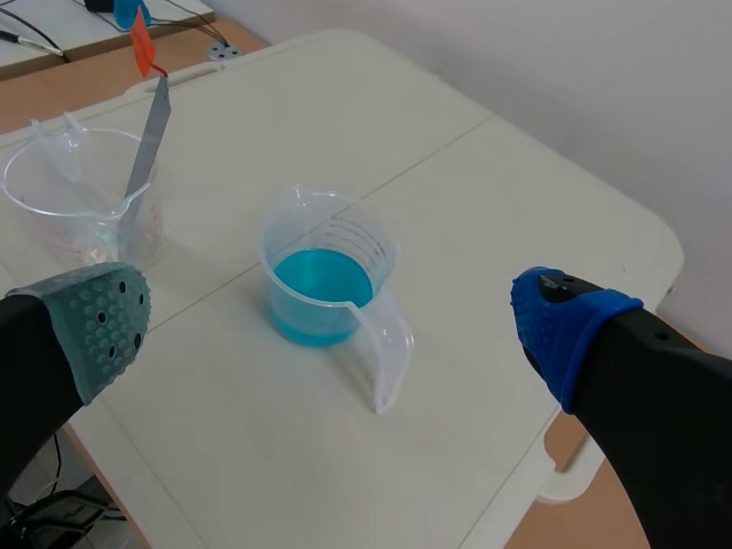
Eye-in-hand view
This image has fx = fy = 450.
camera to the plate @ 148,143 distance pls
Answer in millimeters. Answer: approx. 307 millimeters
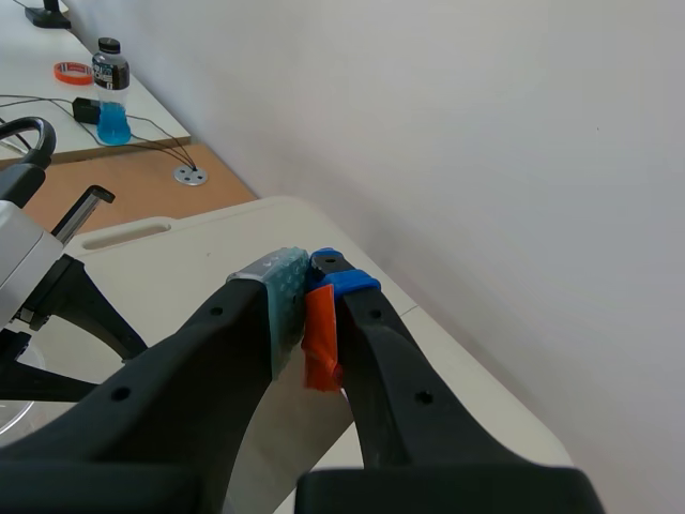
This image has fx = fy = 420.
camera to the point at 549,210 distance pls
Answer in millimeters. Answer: approx. 544 millimeters
